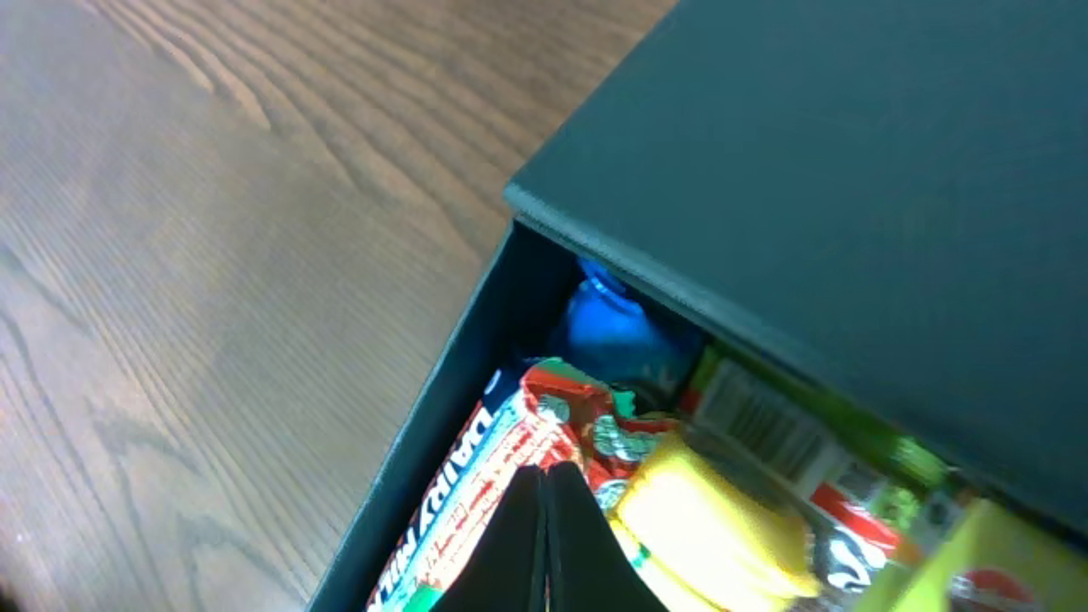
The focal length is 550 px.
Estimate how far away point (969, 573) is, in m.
0.108
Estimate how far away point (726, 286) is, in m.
0.112
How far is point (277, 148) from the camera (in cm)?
29.3
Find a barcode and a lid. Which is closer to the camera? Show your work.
Barcode: at (750, 413), depth ≈ 15.6 cm
Lid: at (818, 164), depth ≈ 12.2 cm
Compare the depths: 12.2 < 15.6
Closer: lid
